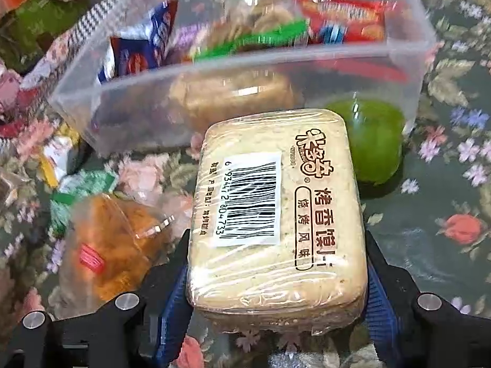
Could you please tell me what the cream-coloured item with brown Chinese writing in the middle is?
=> It is a wrapped packet of toasted bun slices.
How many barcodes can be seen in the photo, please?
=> There is one barcode in view.
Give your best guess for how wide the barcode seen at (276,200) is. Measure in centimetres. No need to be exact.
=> 2 cm
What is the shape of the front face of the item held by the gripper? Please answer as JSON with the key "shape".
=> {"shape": "rectangle with rounded corners"}
